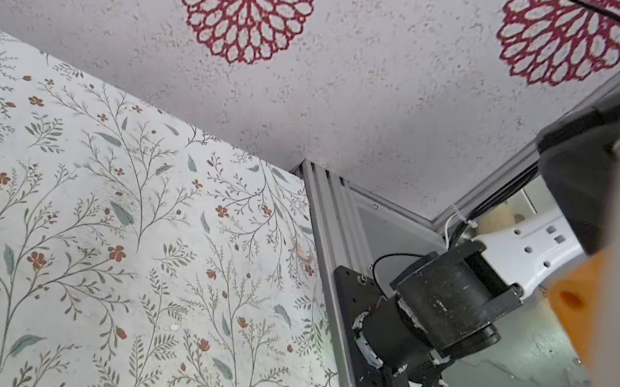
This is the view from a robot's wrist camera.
deeper object, point (x=341, y=234) vs point (x=15, y=147) = point (x=341, y=234)
point (x=259, y=294) camera depth (inches) = 17.2
depth at point (x=200, y=185) (inches) = 19.6
depth of point (x=464, y=129) (inches) = 28.6
